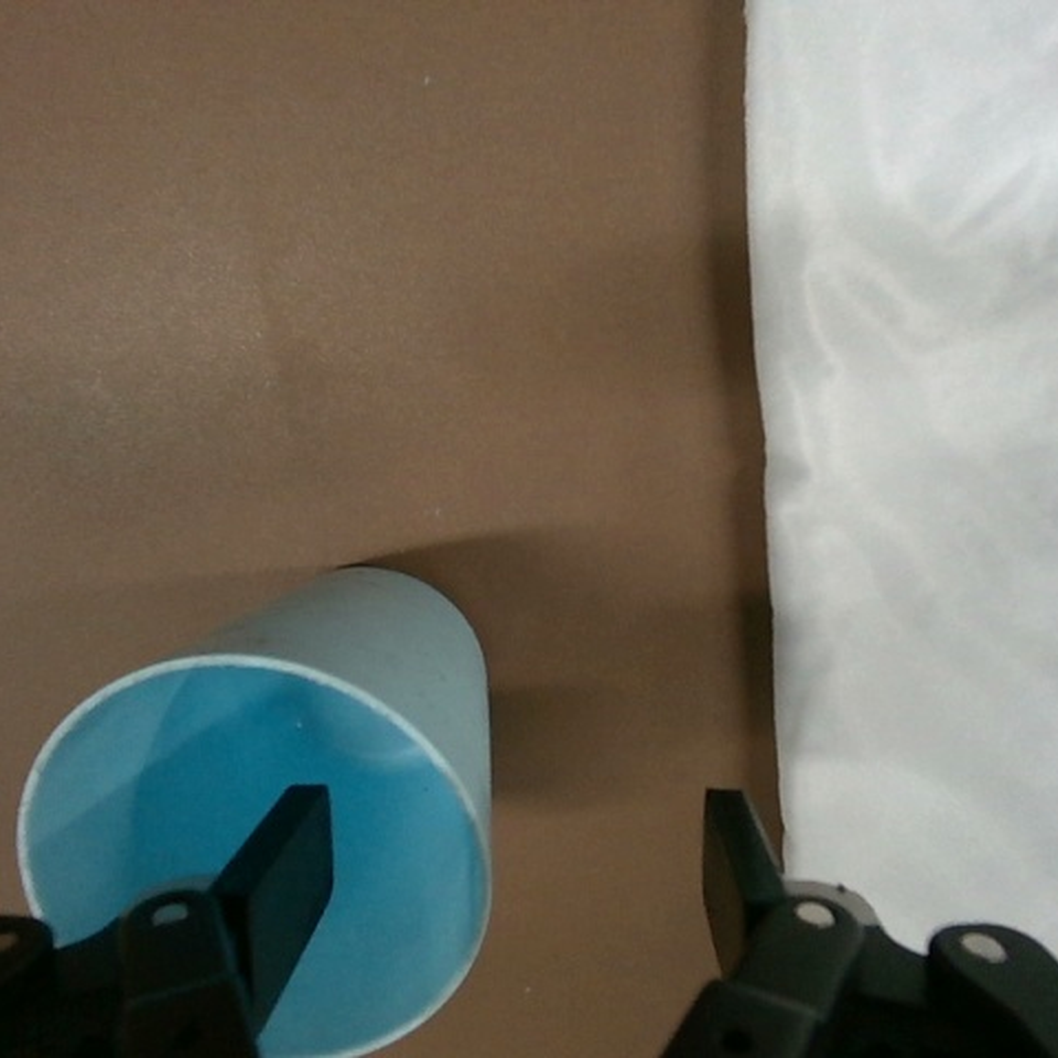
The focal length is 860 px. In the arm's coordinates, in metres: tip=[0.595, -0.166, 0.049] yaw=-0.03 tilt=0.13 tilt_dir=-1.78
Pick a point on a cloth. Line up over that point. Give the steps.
Cloth: at (1028, 510)
Going straight down, the gripper lands at: (534, 732)
Offset right in the picture ≈ 0.115 m
Offset up in the picture ≈ 0.057 m
Picture right, in the arm's axes = (cos(yaw), sin(yaw)) = (cos(-0.03), sin(-0.03)) = (1.000, -0.030)
Picture up, in the arm's axes = (-sin(yaw), cos(yaw)) = (0.030, 1.000)
Move = offset right × picture right + offset up × picture up = 0.115 × (1.000, -0.030) + 0.057 × (0.030, 1.000) = (0.117, 0.054) m
Target = tip + move = (0.595, -0.166) + (0.117, 0.054) = (0.712, -0.112) m
Length of the move = √(0.117² + 0.054²) = 0.129 m
Lined up before moving (within 0.02 m)? 0.129 ≥ 0.02, so no
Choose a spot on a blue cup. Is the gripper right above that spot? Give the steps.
Blue cup: at (188, 772)
Going straight down, the gripper lands at: (534, 732)
Offset right in the picture ≈ -0.071 m
Offset up in the picture ≈ 0.010 m (measured in the arm's xy plane; from this camera angle, the point appears below the landing spot)
Picture right, in the arm's axes = (cos(yaw), sin(yaw)) = (cos(-0.03), sin(-0.03)) = (1.000, -0.030)
Picture up, in the arm's axes = (-sin(yaw), cos(yaw)) = (0.030, 1.000)
Move = offset right × picture right + offset up × picture up = -0.071 × (1.000, -0.030) + 0.010 × (0.030, 1.000) = (-0.071, 0.012) m
Target = tip + move = (0.595, -0.166) + (-0.071, 0.012) = (0.524, -0.154) m
Length of the move = √((-0.071)² + 0.012²) = 0.072 m
Lined up (within 0.02 m)? 0.072 ≥ 0.02, so no
